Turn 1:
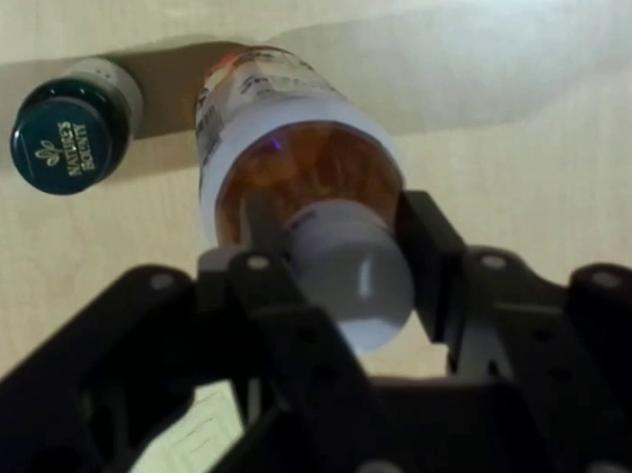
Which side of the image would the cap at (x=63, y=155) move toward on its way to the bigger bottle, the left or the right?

right

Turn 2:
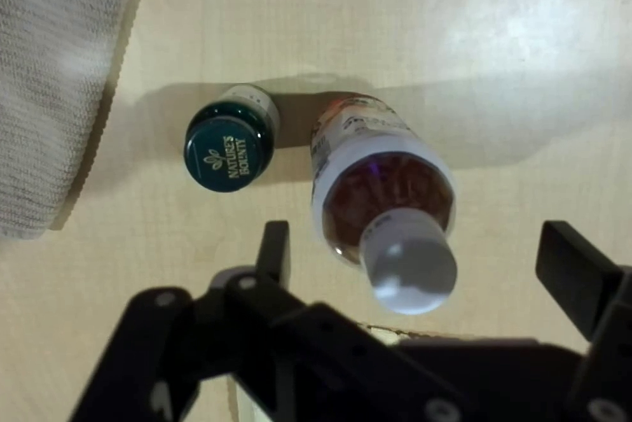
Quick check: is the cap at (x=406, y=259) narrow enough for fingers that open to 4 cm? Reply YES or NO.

YES

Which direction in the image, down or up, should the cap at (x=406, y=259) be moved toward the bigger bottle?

up

